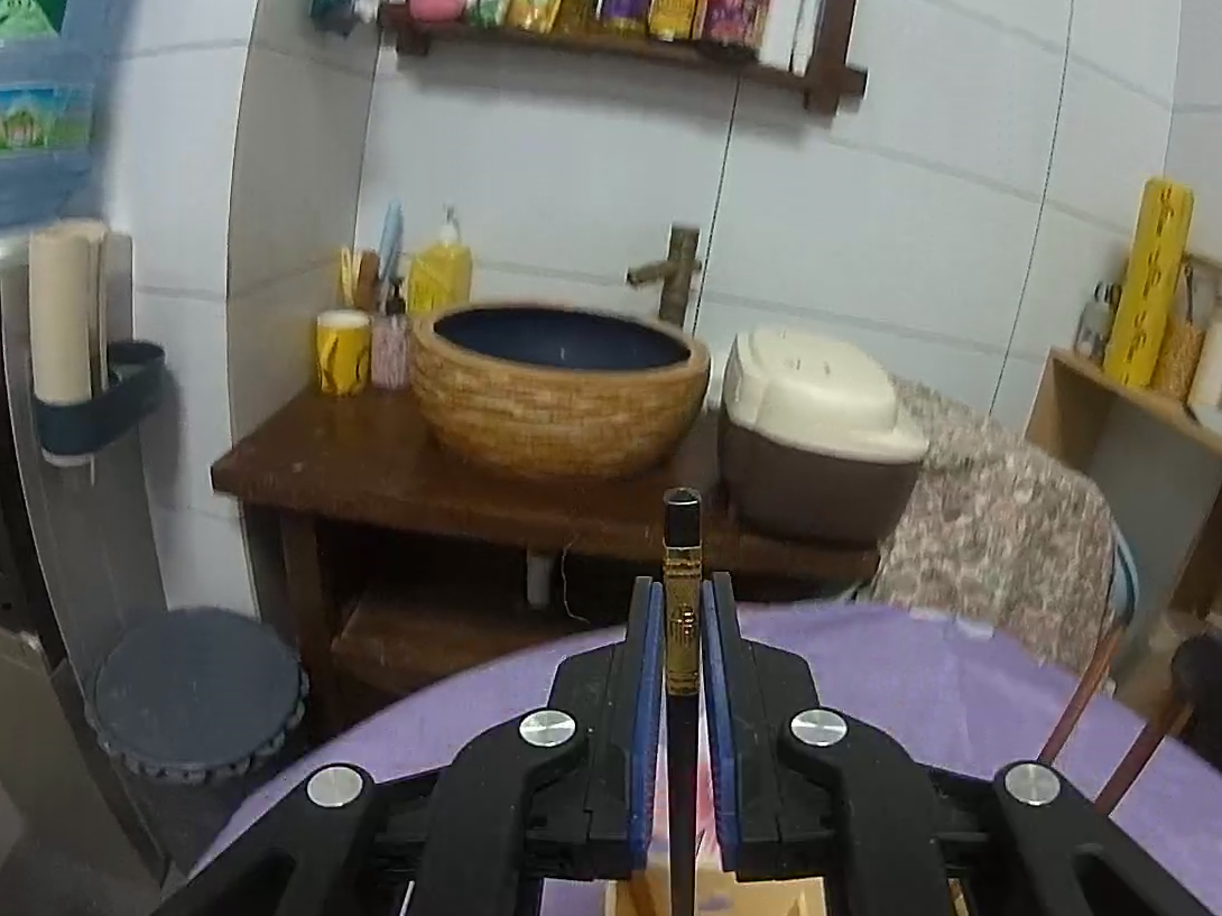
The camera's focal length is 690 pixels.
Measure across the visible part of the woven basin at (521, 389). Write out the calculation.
Physical size: about 33.7 cm
Opposite edges: (413, 382), (701, 402)
Size in pixels = sqrt((701 - 413)^2 + (402 - 382)^2) = 289 px
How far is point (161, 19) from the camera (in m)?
0.53
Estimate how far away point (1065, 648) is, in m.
0.82
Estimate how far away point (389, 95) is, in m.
0.95
